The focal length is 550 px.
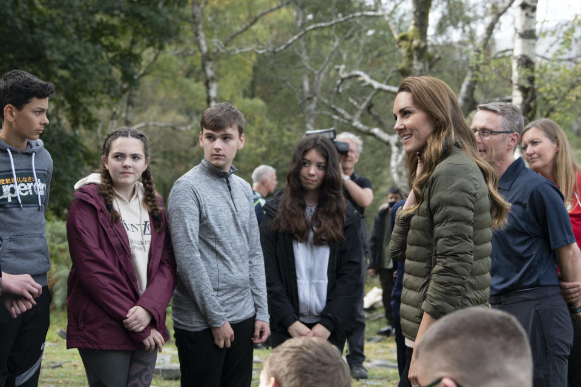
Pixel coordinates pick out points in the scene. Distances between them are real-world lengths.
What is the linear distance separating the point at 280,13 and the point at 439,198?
2772cm

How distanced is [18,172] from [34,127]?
293 millimetres

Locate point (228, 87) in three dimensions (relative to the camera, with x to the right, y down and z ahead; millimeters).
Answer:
(-2889, -4946, 25734)

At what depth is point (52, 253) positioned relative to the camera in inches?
413

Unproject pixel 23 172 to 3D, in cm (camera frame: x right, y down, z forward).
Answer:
(-161, -13, 334)

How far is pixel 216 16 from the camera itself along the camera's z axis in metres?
23.4

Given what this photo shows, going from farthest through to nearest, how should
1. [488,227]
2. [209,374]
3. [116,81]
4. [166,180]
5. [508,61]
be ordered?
[166,180]
[116,81]
[508,61]
[209,374]
[488,227]

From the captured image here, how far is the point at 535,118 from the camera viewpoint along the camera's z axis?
1080cm

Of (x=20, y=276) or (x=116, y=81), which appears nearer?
(x=20, y=276)

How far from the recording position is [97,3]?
1483cm

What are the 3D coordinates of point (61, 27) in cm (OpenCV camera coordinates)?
(-552, -400, 1331)

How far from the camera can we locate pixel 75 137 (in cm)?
1380

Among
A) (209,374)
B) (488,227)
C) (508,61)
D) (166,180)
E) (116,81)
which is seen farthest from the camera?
(166,180)

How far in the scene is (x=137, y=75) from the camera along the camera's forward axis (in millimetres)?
17344

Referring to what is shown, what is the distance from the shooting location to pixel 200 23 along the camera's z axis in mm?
17172

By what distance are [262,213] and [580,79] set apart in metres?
7.51

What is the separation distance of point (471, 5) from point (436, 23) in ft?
5.88

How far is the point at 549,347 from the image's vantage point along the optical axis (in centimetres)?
334

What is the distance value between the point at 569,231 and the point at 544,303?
467 millimetres

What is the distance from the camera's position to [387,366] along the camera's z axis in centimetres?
706

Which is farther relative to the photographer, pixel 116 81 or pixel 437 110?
pixel 116 81

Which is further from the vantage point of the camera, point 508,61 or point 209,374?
point 508,61

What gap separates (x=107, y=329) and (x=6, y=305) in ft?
1.98
